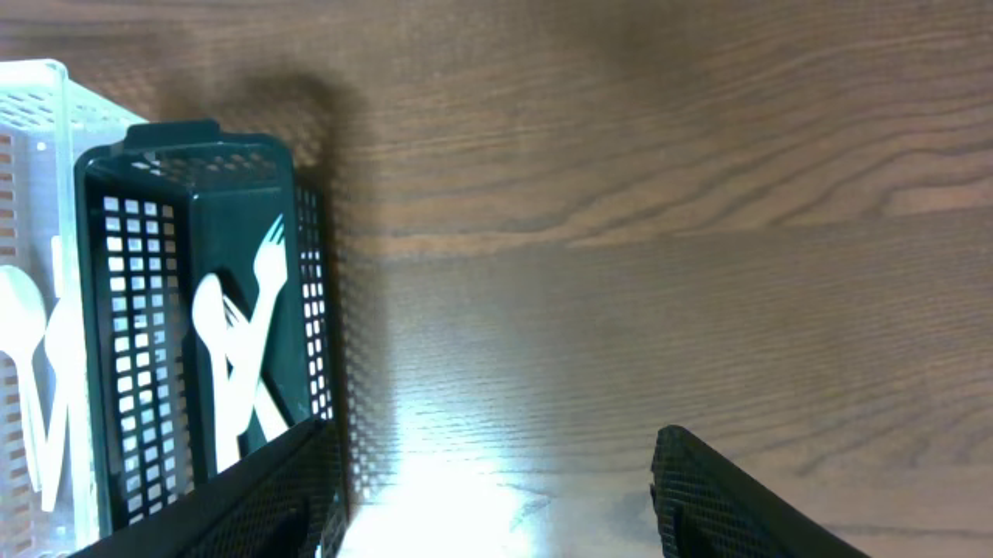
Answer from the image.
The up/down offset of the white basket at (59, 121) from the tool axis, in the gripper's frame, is 3.4 centimetres up.
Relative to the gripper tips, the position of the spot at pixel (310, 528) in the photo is lower.
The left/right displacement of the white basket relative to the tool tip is 24.8 centimetres left.
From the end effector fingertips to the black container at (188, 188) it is 34.8 centimetres.
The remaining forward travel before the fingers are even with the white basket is 22.2 centimetres.
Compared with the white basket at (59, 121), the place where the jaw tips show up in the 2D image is lower.
